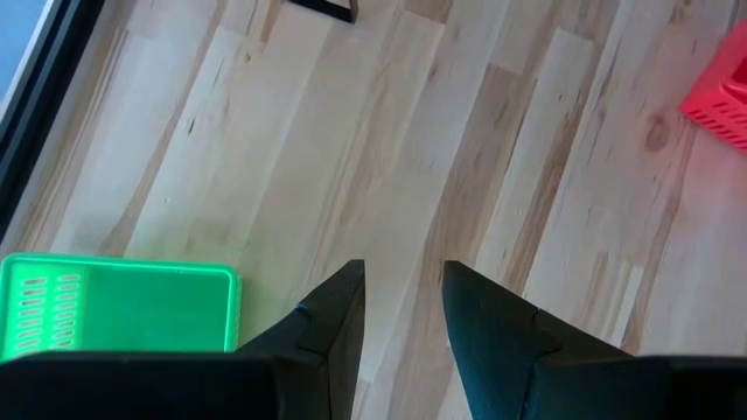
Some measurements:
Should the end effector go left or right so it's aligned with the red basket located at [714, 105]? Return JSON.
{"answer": "right"}

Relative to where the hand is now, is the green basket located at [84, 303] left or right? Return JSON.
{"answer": "left"}

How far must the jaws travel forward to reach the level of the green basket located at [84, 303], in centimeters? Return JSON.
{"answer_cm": 15.6}

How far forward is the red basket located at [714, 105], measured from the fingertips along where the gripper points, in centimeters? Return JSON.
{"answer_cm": 19.4}

